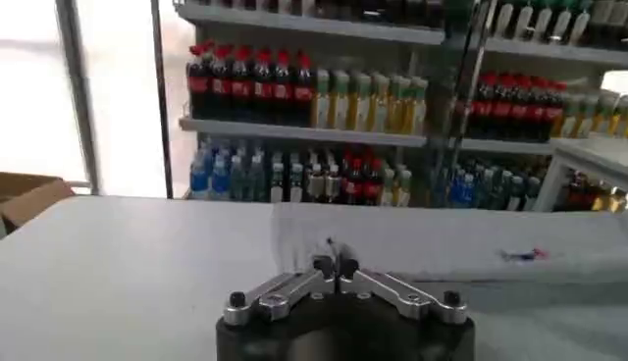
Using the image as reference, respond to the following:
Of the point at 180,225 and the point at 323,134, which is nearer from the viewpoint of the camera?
the point at 180,225

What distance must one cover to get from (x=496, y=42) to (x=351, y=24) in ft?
1.708

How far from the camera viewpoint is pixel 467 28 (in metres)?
0.992

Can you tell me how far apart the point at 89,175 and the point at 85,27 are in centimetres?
74.9

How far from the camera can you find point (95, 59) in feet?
5.206

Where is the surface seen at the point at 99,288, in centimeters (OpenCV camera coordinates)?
(-17.7, 8.6, 26.4)

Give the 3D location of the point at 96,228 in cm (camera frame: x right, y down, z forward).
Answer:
(-23.5, 4.7, 34.5)

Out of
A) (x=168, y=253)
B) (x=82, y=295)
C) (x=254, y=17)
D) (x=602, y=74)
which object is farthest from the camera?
(x=602, y=74)

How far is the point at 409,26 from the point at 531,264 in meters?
1.021

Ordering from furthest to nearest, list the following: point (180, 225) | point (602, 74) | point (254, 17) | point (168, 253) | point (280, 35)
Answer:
point (602, 74), point (280, 35), point (254, 17), point (180, 225), point (168, 253)

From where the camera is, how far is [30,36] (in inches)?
60.93

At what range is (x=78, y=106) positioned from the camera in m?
1.633

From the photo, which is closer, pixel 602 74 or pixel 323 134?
pixel 323 134

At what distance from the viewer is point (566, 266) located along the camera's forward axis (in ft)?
1.183

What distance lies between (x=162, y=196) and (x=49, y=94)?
2.456 feet

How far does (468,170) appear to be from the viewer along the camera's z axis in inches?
54.28

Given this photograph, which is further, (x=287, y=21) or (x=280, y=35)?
(x=280, y=35)

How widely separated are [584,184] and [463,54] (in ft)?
2.825

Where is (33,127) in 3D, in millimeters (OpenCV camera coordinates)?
(-1492, -306, 1705)

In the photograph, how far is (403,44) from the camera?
1415mm

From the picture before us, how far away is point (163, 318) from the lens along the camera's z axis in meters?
0.243

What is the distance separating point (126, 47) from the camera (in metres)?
1.576

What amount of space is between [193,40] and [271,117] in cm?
53.8
